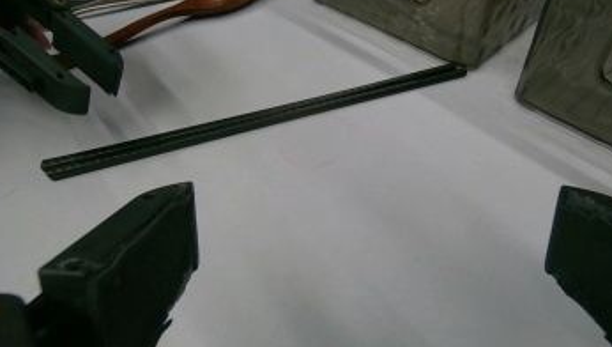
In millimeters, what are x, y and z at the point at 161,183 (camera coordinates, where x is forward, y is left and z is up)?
(203, 74, -5)

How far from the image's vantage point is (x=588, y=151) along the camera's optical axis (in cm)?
17.6

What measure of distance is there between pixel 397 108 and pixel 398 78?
2.6cm

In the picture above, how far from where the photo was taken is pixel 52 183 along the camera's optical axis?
21.6 centimetres

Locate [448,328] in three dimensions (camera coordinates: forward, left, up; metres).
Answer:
(0.138, -0.052, -0.057)

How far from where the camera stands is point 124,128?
0.775 ft

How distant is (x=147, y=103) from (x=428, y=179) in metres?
0.178

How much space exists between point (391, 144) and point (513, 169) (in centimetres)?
6.0

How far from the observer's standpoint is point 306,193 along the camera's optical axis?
186 millimetres

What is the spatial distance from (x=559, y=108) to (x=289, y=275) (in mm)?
157

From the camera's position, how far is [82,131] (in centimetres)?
23.9

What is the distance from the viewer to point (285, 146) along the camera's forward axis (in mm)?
208

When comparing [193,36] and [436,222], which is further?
[193,36]

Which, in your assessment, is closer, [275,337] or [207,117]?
[275,337]

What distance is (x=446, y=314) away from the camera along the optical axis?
141 millimetres

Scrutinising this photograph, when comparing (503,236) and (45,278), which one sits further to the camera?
(503,236)

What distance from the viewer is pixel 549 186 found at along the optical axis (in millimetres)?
167

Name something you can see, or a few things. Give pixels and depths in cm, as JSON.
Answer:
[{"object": "chopsticks", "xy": [250, 123], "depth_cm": 22.1}]
